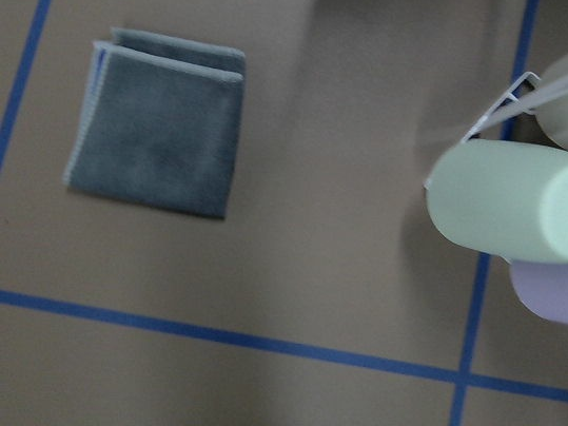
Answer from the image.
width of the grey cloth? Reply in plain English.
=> Looks like 12.9 cm.
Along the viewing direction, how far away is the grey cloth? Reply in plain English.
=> It's about 38.8 cm away.
